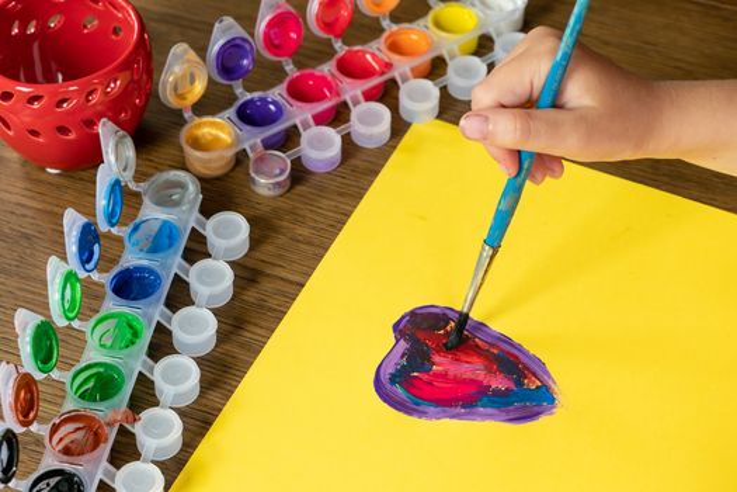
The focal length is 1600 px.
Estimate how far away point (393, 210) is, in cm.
77.6
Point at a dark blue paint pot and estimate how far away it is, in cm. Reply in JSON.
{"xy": [263, 117], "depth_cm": 81.1}
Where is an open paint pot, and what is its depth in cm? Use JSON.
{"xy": [76, 436], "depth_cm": 68.2}
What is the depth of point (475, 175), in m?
0.795
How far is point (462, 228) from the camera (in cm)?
77.2
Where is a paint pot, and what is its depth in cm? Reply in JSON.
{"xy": [208, 146], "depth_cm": 79.5}
